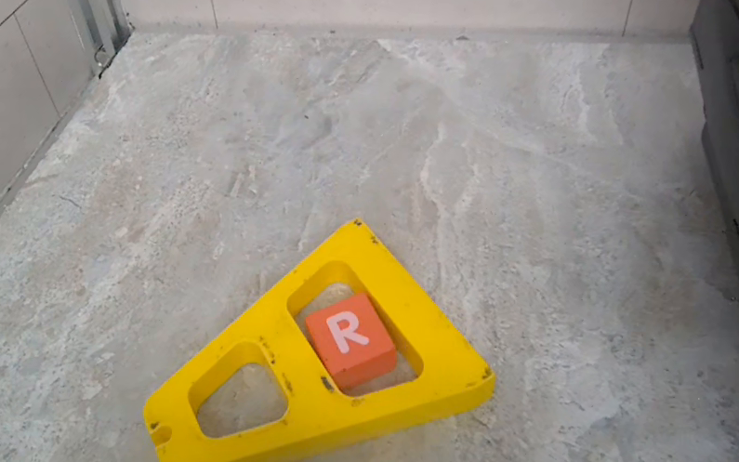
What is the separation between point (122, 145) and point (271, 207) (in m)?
0.120

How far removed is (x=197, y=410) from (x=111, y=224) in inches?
5.00

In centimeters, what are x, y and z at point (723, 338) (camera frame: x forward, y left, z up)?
(27.0, -13.8, -3.8)

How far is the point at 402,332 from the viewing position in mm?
261

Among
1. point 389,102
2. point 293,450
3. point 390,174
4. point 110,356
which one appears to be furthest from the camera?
point 389,102

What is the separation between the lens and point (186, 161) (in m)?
0.361

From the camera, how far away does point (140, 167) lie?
0.361 meters

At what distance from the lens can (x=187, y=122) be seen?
1.260ft

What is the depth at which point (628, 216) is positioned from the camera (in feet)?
1.027

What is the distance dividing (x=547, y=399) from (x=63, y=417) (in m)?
0.195

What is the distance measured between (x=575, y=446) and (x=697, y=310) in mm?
82

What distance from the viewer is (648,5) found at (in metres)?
0.441

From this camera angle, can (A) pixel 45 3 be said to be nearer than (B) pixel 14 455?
No

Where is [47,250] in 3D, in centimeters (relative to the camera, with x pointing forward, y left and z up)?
(32.3, 17.5, -0.9)

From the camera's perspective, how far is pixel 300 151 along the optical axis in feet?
1.175

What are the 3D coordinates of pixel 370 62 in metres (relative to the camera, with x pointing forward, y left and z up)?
(0.400, 0.002, 0.104)

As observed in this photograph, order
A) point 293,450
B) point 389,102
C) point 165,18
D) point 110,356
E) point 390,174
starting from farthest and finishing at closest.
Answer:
point 165,18
point 389,102
point 390,174
point 110,356
point 293,450

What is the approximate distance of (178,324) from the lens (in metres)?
0.284

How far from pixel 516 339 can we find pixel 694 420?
65mm

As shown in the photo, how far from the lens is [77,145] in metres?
0.382

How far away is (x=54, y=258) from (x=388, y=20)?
29.0 centimetres

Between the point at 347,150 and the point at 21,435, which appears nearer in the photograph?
the point at 21,435

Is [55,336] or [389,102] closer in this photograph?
[55,336]
